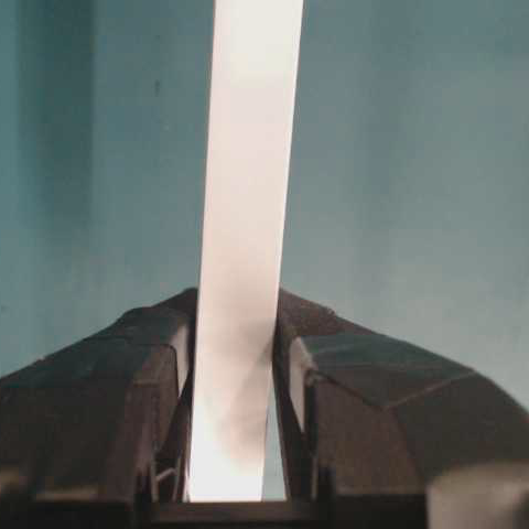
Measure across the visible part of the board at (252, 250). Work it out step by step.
True size ~ 1.5 cm
Endpoints: (202, 248), (281, 252)
Size in pixels = sqrt((281 - 202)**2 + (252 - 248)**2) = 79 px
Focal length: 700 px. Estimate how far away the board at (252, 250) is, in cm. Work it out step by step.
Depth = focal length * true size / size in pixels = 700 * 1.5 / 79 = 13.3 cm
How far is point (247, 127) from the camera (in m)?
0.124
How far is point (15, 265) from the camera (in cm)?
34.1
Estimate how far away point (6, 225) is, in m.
0.337
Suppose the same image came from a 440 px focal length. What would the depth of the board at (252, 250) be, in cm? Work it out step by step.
Depth = focal length * true size / size in pixels = 440 * 1.5 / 79 = 8.4 cm
